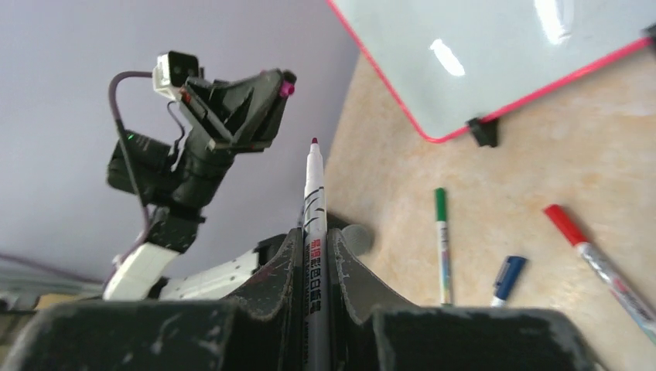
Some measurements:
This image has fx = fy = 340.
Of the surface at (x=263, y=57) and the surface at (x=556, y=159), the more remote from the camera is the surface at (x=263, y=57).
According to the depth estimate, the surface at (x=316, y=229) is 12.8 cm from the camera.
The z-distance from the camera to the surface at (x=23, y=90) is 64.0 cm.
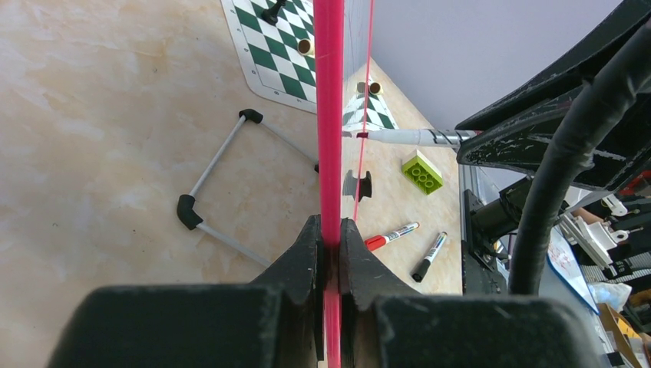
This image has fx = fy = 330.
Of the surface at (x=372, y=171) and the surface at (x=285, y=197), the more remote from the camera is the surface at (x=372, y=171).
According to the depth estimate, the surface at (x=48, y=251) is 17.0 cm from the camera.
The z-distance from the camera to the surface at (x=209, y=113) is 30.4 cm.
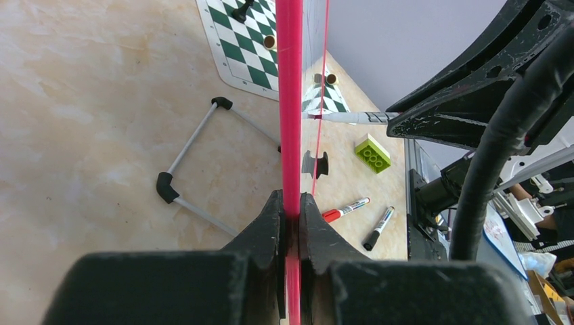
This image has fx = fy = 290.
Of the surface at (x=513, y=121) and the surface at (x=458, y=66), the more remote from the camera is the surface at (x=458, y=66).
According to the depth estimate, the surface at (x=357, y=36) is 77.5 cm from the camera.
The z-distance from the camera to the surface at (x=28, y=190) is 17.3 cm.
